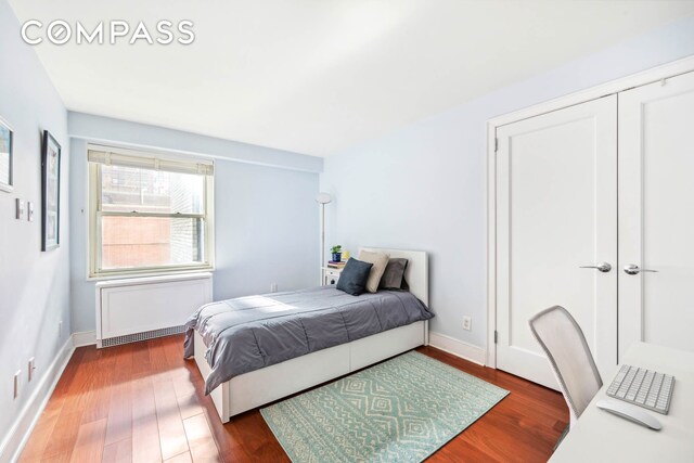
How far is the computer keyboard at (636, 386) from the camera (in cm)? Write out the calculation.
Edge pixels: (613, 378), (672, 397)
Real size ≈ 20.0 cm
Apparent size = √((672 − 613)² + (397 − 378)²) = 62 px
Focal length ≈ 290 px
Depth = focal length × real size ÷ apparent size = 290 × 20.0 ÷ 62 = 93.5 cm
